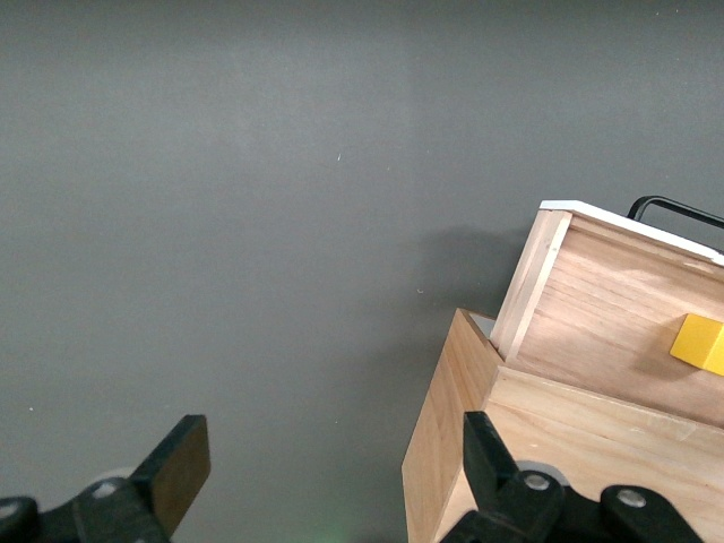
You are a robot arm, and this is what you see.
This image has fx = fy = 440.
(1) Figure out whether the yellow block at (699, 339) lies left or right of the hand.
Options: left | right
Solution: right
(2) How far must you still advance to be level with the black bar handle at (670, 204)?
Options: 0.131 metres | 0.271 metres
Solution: 0.271 metres
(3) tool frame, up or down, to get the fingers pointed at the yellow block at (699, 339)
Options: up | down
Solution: down
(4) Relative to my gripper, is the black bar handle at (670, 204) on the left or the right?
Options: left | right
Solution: right
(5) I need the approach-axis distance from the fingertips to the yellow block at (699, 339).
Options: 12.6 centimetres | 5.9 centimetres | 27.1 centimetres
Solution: 27.1 centimetres
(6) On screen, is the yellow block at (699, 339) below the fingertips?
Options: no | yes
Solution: no
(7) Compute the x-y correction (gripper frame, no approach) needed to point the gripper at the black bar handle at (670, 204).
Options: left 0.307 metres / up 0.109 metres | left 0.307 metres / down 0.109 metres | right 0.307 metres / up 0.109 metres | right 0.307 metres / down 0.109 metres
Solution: right 0.307 metres / up 0.109 metres
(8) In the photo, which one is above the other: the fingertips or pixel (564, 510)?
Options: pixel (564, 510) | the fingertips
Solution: the fingertips
